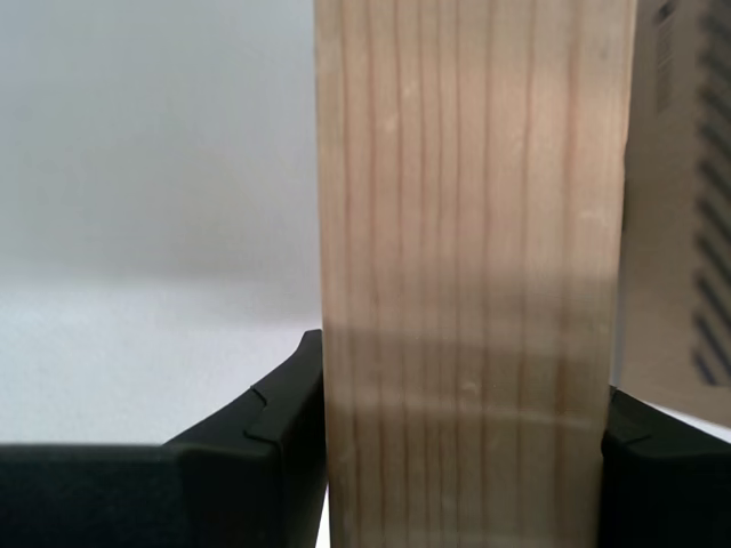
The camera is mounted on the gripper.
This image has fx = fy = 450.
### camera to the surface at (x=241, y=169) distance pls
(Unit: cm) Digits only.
16.0

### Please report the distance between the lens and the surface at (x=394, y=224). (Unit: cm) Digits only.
6.2

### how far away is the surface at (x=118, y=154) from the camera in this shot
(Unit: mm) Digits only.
149

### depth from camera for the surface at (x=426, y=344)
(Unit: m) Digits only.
0.064

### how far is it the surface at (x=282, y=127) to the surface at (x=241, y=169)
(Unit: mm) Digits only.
22

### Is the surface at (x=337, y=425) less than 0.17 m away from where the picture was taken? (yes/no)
yes

